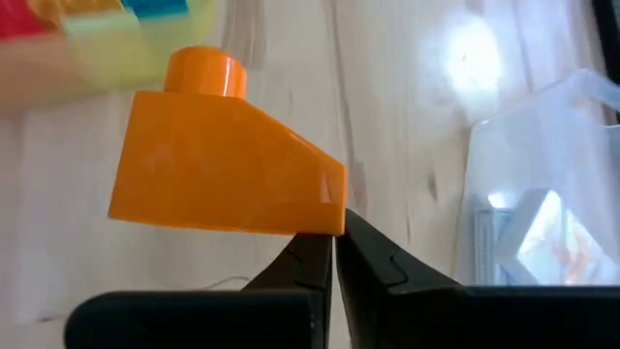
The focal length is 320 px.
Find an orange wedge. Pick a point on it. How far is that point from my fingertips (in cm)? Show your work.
Where the fingertips would meet: pixel (340, 227), depth ≈ 10.9 cm
Orange wedge: pixel (225, 160), depth ≈ 9.0 cm
Ahead = object depth - fingertip depth = 9.0 - 10.9 = -1.9 cm
Right of the fingertips ≈ -3.4 cm
Down from the fingertips ≈ -2.2 cm
Distance = sqrt(ahead^2 + right^2 + down^2) = sqrt((-1.9)^2 + (-3.4)^2 + (-2.2)^2) = 4.5 cm
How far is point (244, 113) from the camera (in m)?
0.094
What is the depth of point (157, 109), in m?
0.091
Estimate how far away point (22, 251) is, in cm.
15.2
